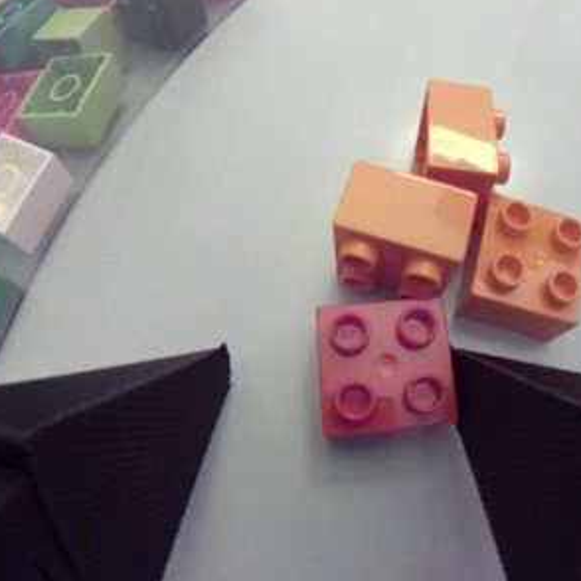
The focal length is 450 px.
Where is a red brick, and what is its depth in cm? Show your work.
Pixel: (384, 368)
Edges: (377, 303), (390, 431)
Size in pixels = √((390 − 377)² + (431 − 303)²) = 129 px
Real size ≈ 3.0 cm
Depth = focal length × real size ÷ size in pixels = 450 × 3.0 ÷ 129 = 10.5 cm
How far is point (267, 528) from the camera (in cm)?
10.1
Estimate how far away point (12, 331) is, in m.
0.125
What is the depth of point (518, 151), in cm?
14.8
